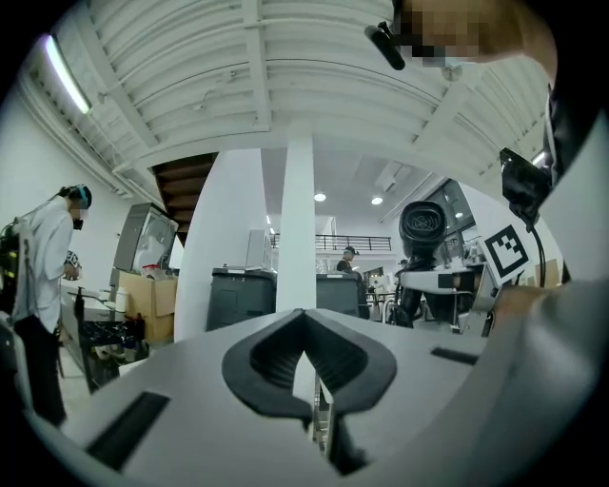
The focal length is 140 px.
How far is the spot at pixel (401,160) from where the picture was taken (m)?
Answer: 1.498 meters
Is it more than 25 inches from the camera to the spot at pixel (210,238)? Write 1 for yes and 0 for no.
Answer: 1
